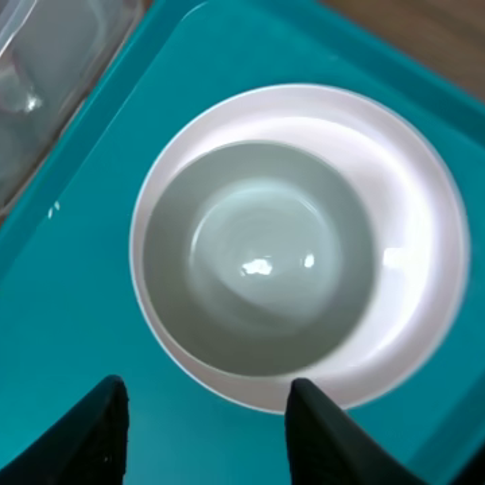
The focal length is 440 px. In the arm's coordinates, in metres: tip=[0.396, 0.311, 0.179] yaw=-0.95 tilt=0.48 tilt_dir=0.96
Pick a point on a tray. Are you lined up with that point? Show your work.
Tray: at (47, 352)
Spot straight below the gripper: (256, 305)
Error right in the picture ≈ -0.141 m
Error up in the picture ≈ -0.037 m
Picture right, in the arm's axes = (cos(yaw), sin(yaw)) = (cos(-0.95), sin(-0.95)) = (0.582, -0.813)
Picture up, in the arm's axes = (-sin(yaw), cos(yaw)) = (0.813, 0.582)
Move = error right · picture right + error up · picture up = -0.141 · (0.582, -0.813) + (-0.037) · (0.813, 0.582) = (-0.112, 0.093) m
New position = tip + move = (0.396, 0.311) + (-0.112, 0.093) = (0.284, 0.404) m
Length of the move = √((-0.112)² + 0.093²) = 0.146 m
Lined up (within 0.02 m)? 0.146 ≥ 0.02, so no
